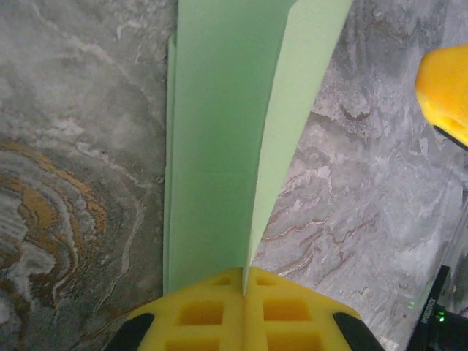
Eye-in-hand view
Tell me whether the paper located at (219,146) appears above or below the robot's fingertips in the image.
above
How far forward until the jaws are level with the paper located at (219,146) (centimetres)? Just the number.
2
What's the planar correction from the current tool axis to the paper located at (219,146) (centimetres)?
left: 1; up: 4
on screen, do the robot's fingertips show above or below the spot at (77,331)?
above
